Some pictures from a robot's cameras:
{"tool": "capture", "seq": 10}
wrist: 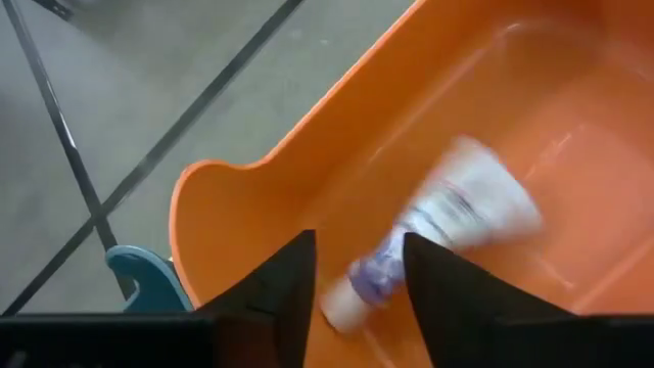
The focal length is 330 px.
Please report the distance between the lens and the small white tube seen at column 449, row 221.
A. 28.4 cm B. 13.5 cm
B
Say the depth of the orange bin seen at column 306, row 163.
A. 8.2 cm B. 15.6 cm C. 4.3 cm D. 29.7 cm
B
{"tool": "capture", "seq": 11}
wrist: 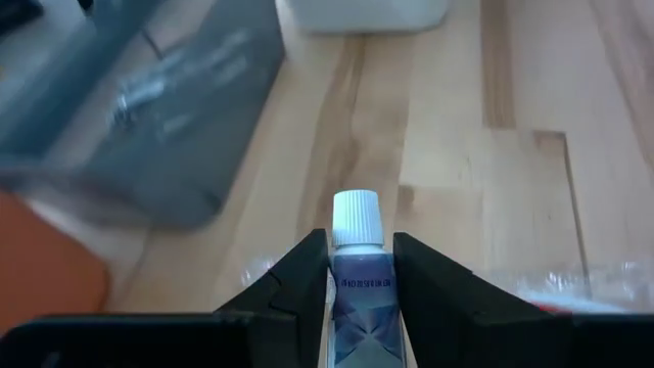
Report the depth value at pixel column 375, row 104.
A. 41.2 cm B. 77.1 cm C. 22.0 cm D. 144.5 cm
C
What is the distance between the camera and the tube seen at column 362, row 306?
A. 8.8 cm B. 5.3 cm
A
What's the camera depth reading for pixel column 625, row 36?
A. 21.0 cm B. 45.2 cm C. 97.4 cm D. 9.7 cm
A
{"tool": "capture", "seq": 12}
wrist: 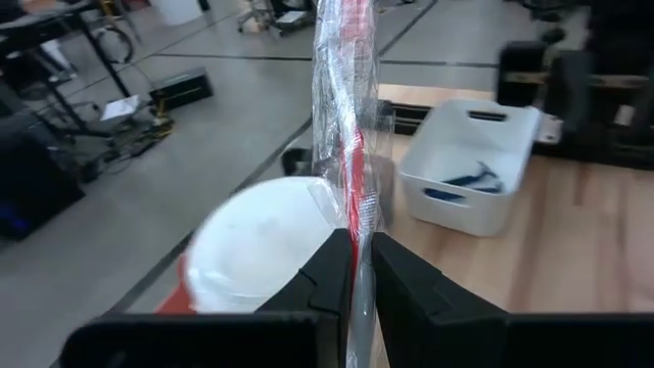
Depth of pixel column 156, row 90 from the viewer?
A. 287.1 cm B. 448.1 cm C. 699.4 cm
A
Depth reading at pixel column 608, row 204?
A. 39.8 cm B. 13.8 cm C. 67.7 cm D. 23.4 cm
A
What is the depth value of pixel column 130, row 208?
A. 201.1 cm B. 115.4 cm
A
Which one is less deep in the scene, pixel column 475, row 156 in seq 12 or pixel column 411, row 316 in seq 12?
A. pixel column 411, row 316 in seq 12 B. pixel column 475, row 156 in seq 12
A
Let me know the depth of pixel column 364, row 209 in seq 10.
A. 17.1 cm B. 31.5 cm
A
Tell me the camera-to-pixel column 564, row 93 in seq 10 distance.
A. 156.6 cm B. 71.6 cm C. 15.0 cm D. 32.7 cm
C
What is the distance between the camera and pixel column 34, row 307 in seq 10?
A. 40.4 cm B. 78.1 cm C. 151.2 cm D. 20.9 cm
C
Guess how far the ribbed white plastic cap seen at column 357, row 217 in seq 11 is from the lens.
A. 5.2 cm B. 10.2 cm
B
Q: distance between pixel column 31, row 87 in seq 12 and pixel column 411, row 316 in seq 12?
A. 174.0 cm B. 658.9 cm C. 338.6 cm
C
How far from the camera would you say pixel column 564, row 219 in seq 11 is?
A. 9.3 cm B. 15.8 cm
B
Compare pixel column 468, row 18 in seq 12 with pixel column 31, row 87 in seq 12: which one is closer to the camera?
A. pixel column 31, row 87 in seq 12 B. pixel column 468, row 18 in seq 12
A
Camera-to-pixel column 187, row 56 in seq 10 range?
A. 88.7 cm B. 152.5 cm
B
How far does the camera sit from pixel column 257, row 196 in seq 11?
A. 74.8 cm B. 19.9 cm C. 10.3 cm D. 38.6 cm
B
